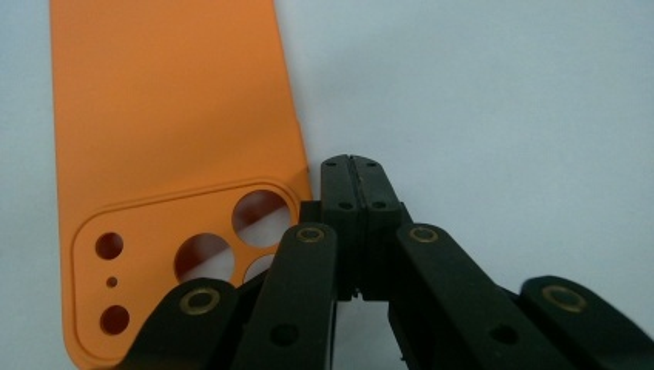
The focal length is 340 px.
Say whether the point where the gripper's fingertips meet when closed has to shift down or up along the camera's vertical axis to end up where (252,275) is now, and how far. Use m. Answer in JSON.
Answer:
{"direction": "down", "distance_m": 0.023}

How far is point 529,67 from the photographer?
0.132m

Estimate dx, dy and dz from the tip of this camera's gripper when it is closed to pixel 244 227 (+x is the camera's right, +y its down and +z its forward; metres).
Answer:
(-0.038, 0.012, 0.002)

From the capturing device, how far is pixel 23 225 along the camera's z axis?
110 millimetres

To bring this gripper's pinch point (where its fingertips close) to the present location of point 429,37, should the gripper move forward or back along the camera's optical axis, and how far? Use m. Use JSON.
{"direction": "forward", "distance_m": 0.020}

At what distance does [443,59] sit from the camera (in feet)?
0.428

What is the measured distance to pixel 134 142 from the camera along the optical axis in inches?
4.18

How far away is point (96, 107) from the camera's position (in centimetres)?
10.8

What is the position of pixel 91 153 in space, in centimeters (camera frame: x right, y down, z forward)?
(-7.4, -1.0, 10.5)

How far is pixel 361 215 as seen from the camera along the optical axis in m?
0.080

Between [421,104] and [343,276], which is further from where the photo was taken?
[421,104]

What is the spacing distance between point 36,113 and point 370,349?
0.141 metres

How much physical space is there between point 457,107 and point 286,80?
65 millimetres

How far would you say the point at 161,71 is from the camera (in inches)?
4.40

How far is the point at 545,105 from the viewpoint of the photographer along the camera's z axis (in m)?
0.129

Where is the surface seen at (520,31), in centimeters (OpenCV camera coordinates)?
(7.9, -6.2, 13.5)

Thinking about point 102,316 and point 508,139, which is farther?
point 508,139

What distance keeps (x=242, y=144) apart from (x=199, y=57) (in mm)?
35

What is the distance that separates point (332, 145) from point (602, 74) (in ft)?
0.370

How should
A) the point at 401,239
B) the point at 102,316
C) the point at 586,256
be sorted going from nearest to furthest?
the point at 401,239
the point at 102,316
the point at 586,256

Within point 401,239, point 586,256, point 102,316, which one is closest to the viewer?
point 401,239

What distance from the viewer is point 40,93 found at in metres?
0.119

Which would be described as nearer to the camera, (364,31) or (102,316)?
(102,316)

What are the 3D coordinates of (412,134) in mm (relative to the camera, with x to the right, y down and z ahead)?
(31, -19, 123)

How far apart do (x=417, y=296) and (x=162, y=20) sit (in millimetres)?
120

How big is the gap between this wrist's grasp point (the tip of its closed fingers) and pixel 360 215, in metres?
0.032
